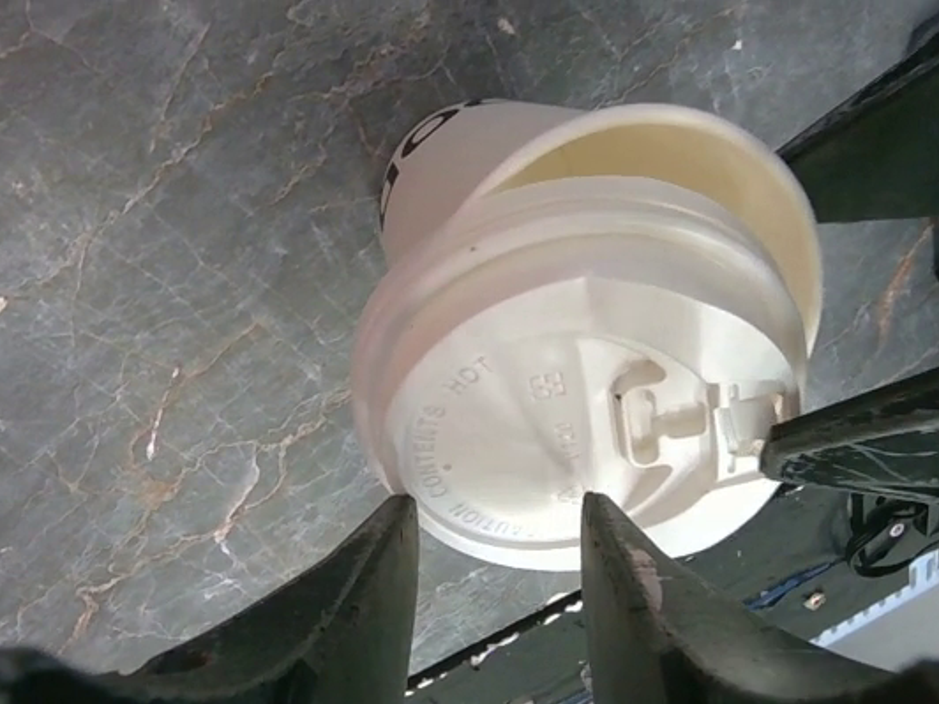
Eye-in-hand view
- Is the breadth of the white sip lid smaller than 150 millimeters? Answer in JSON.
- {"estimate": true}
- Guess how far the white sip lid is from the lens. (Unit: mm) Answer in JSON.
- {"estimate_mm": 133}
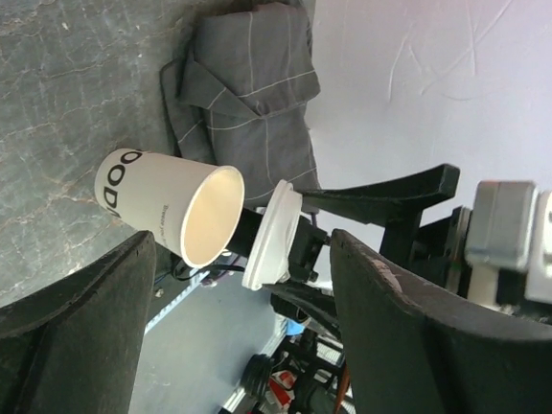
- Guess how far the white lid is from the lens. (Unit: mm) Answer in JSON.
- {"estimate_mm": 280}
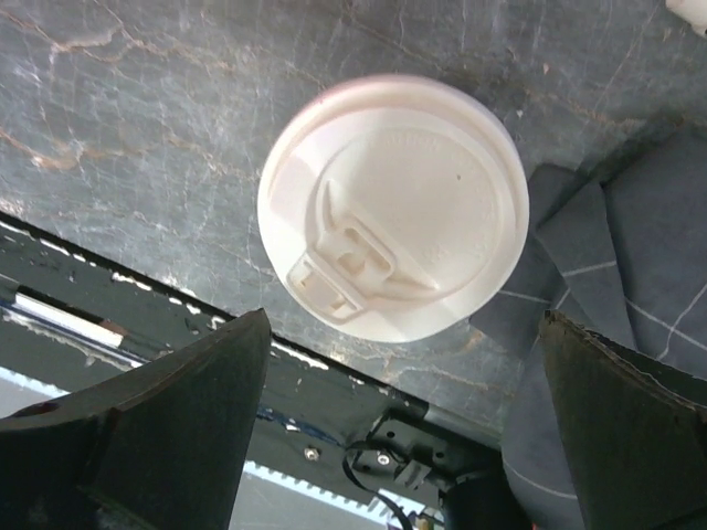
- Guess how far the dark checked cloth is from the lens. (Unit: mm) Answer in JSON.
- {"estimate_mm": 229}
